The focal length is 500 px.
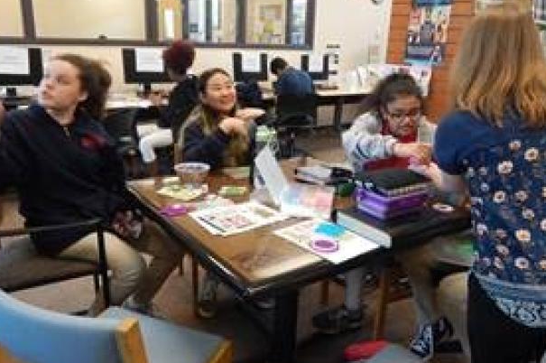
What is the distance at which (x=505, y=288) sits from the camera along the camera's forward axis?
1119mm

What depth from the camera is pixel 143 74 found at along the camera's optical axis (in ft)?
15.8

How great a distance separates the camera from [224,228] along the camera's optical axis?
139cm

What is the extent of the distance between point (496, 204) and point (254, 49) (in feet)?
17.1

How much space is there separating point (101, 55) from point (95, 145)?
11.0 feet

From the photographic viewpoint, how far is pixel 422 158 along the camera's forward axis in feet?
5.57

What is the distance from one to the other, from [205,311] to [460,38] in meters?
1.54

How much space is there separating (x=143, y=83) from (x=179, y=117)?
165 centimetres

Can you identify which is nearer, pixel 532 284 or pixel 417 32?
pixel 532 284

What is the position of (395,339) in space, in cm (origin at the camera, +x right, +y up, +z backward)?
(52, -67, -212)

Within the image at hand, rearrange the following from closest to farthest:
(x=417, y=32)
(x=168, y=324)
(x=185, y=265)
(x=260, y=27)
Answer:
(x=168, y=324)
(x=185, y=265)
(x=417, y=32)
(x=260, y=27)

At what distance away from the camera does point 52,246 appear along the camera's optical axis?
173cm

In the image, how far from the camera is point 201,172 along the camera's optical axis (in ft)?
5.92

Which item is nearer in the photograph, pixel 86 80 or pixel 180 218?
pixel 180 218

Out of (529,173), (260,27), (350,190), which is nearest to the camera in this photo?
(529,173)

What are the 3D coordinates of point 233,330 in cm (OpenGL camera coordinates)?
(-17, -63, -212)

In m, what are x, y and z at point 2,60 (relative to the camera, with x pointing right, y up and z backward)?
(-2.18, 0.98, -4.06)

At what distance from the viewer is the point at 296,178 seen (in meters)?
1.90

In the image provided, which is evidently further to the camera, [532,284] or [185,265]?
[185,265]

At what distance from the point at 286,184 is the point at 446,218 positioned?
1.69ft

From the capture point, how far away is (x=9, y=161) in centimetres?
167

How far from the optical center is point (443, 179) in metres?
1.27

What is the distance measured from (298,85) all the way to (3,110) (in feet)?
10.7
